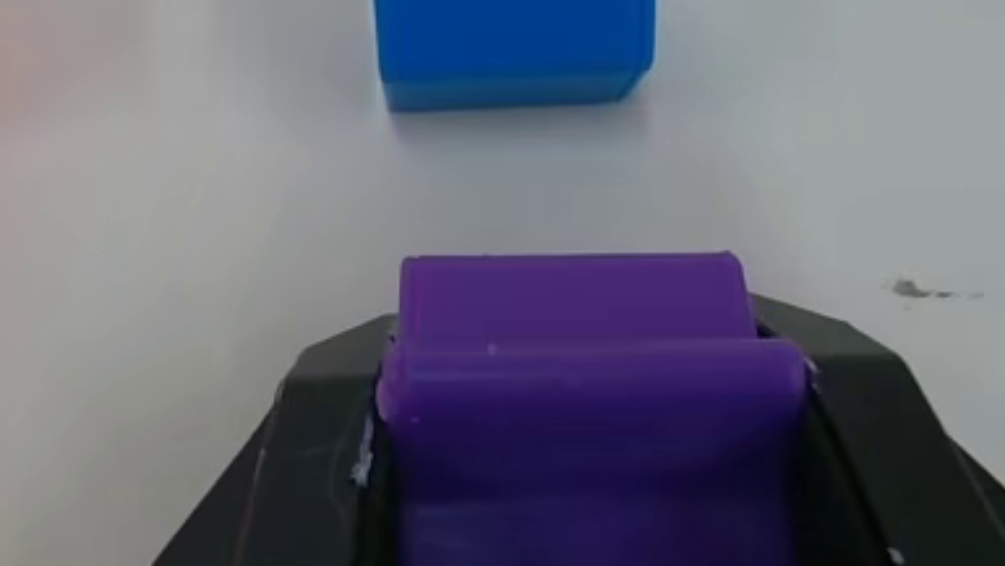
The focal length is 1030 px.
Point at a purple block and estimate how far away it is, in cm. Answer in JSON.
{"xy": [593, 410], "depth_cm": 7.0}
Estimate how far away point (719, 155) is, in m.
0.13
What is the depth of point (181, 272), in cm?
12.0
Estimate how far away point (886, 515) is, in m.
0.06
